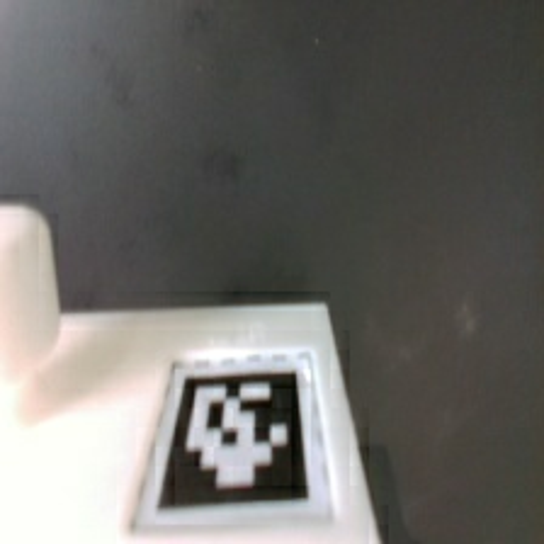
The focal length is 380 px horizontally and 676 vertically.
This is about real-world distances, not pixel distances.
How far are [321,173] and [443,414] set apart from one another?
83mm

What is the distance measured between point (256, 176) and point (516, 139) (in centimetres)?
9.9

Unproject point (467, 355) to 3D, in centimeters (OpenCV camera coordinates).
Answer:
(8.2, 2.1, 16.5)

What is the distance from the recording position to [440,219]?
153 mm

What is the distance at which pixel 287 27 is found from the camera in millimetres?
137

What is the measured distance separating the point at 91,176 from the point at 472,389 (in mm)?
165

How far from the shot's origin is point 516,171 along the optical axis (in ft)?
0.489

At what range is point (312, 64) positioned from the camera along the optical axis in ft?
0.459

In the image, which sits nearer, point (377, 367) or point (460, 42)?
point (460, 42)

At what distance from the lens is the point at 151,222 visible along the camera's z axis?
150mm

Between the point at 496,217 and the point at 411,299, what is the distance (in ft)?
0.122

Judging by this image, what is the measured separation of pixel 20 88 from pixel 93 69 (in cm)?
2.7

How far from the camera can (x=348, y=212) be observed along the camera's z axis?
0.497 ft

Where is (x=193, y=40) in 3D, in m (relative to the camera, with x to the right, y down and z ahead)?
(-0.030, -0.046, 0.137)

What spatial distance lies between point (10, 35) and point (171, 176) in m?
0.061

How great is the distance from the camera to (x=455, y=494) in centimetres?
17.9

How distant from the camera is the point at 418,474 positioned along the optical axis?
176 millimetres

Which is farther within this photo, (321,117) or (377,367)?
(377,367)

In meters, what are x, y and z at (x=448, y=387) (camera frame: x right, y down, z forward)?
(0.075, 0.029, 0.168)

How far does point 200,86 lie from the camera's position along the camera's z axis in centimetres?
14.1
